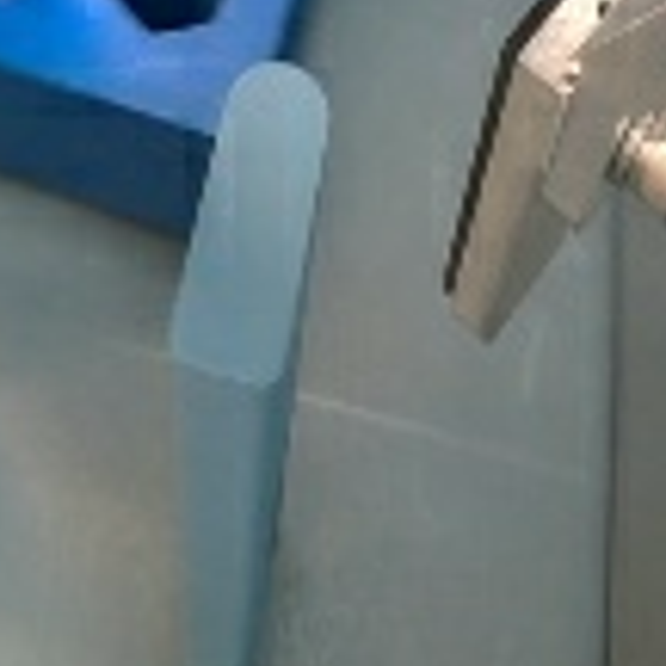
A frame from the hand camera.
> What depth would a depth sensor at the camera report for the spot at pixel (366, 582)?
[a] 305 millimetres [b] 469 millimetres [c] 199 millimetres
a
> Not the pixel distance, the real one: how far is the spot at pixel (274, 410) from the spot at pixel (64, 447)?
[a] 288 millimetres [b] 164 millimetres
b
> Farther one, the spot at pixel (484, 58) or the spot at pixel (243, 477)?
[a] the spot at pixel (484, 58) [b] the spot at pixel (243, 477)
a
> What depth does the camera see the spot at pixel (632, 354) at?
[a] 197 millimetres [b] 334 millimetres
b
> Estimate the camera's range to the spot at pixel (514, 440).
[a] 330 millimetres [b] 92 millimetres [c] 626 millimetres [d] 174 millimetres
a
